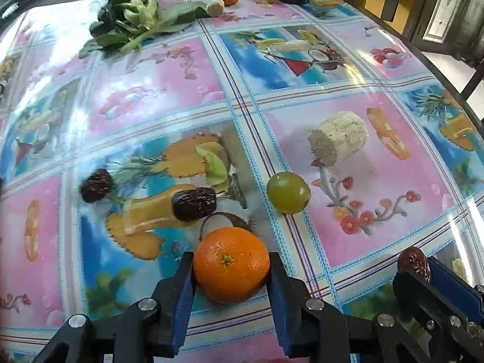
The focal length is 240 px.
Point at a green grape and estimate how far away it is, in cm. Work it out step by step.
Pixel: (289, 194)
Edges: (275, 173), (301, 210)
Size in the image = √((301 − 275)² + (210 − 173)²) = 45 px
Actual size ≈ 2.6 cm
Depth = focal length × actual size / size in the image = 240 × 2.6 / 45 = 13.9 cm
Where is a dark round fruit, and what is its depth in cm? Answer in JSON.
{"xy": [100, 183], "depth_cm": 14.5}
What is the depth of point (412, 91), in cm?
18.6
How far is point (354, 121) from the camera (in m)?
0.14
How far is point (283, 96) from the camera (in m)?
0.18
